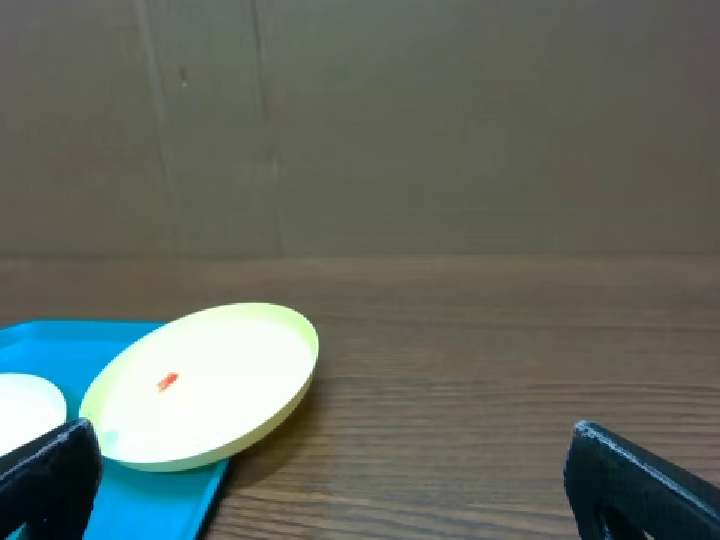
- fingers to the plate located at x=203, y=387 how far
(Unit: inches)
- roughly 12.6 inches
- Q: lateral offset of the tray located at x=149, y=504 from the end effector's fingertips. (Unit: inches)
- Approximately 4.5 inches left.
- After a 10 inches push forward along its pointing axis, is the end effector still shy of the tray? (yes/no)
- No
